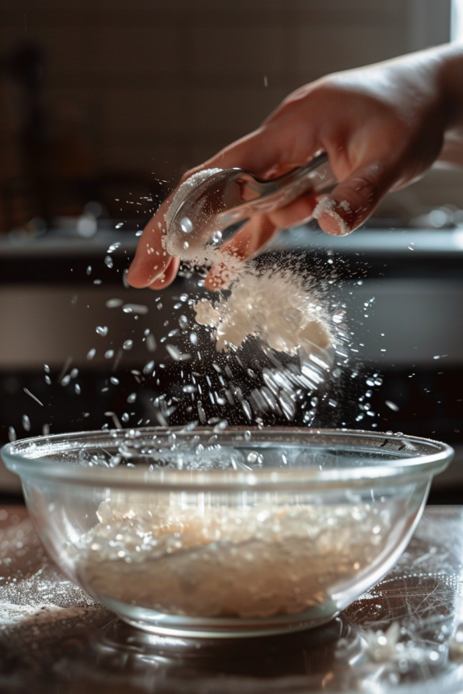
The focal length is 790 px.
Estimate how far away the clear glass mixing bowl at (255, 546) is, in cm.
44.3
